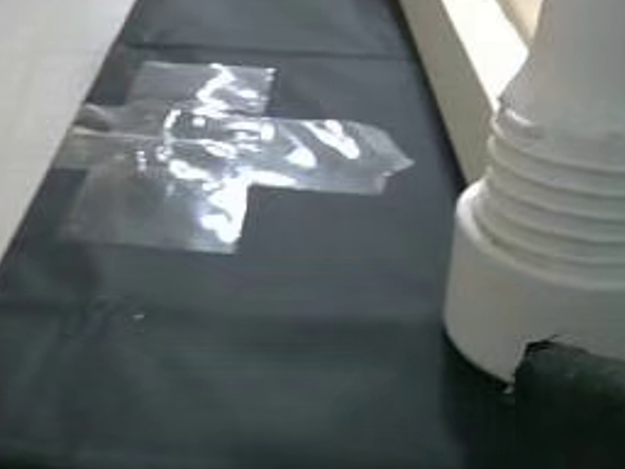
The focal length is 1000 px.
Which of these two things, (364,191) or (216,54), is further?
(216,54)

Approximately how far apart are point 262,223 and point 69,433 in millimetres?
112

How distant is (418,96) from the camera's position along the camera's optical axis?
16.11 inches

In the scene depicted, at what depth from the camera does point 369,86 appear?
1.360 feet

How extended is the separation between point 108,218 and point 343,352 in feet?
0.316

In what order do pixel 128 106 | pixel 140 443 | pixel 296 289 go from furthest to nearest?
1. pixel 128 106
2. pixel 296 289
3. pixel 140 443

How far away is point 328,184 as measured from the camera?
34.3 centimetres

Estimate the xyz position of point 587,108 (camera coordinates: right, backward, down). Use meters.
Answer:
(0.059, -0.231, -0.027)

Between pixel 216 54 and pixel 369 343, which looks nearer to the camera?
pixel 369 343

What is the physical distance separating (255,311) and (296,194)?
0.070 metres

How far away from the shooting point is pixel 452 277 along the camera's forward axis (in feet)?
0.877

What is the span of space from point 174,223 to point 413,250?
74mm

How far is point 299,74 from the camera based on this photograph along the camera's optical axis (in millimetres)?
424

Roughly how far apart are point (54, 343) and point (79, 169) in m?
0.101

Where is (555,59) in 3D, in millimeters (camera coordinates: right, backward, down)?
(53, -234, -38)

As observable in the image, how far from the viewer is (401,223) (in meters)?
0.323

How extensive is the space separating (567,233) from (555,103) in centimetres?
3.0

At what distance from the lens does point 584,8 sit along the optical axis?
22.6 cm

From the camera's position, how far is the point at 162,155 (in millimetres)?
353

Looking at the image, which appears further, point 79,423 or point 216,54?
point 216,54

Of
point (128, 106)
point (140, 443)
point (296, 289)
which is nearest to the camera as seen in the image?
point (140, 443)

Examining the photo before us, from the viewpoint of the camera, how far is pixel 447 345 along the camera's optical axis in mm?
268

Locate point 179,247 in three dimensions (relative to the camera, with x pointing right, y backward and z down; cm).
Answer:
(-4.1, -30.1, 0.4)
